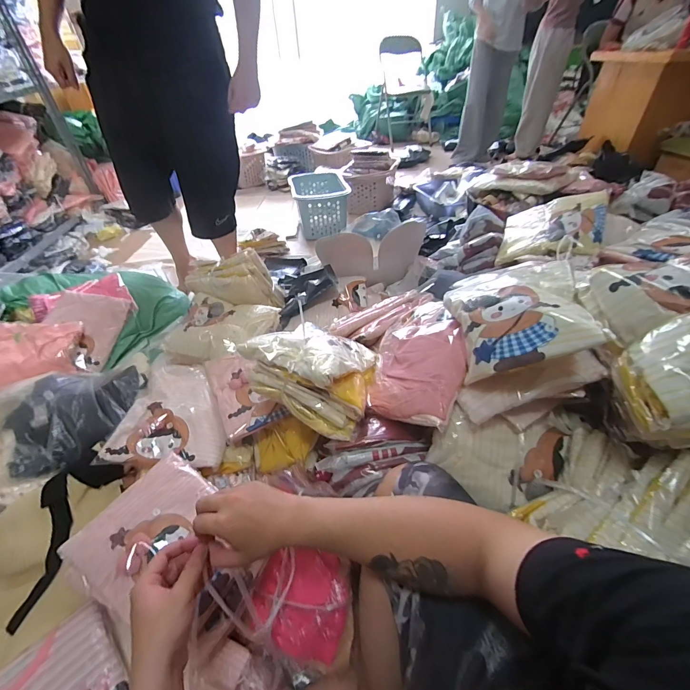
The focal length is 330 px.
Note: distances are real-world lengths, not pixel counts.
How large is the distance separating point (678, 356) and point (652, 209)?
5.189 ft

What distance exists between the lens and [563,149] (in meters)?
1.950

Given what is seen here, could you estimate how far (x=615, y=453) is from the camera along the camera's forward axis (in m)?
0.478

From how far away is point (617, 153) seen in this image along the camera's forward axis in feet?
6.324

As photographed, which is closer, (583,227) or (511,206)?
(583,227)

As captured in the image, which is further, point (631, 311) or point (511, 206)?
point (511, 206)

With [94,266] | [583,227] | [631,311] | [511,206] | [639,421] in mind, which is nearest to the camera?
[639,421]

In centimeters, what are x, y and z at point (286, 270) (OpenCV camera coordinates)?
(-27.1, -34.8, 155.6)

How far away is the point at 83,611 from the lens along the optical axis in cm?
54.0

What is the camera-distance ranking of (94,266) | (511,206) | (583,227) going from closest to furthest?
(583,227) → (511,206) → (94,266)

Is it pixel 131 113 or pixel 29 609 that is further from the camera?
pixel 131 113

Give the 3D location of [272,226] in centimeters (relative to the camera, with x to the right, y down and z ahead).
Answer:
(-45.4, -74.5, 211.1)

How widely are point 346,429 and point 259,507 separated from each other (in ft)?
0.778

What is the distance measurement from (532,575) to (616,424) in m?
0.296

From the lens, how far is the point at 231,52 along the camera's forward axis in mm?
1023

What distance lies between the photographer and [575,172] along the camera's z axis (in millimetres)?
1472

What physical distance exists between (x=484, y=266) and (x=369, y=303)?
38.6 cm

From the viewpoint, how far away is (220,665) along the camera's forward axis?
51.4cm

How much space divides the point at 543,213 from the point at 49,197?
8.776 ft

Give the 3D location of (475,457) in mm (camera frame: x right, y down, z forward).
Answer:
(214, 184, 549)

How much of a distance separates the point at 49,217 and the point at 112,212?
0.372 meters

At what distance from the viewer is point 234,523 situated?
16.00 inches

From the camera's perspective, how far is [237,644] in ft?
1.765
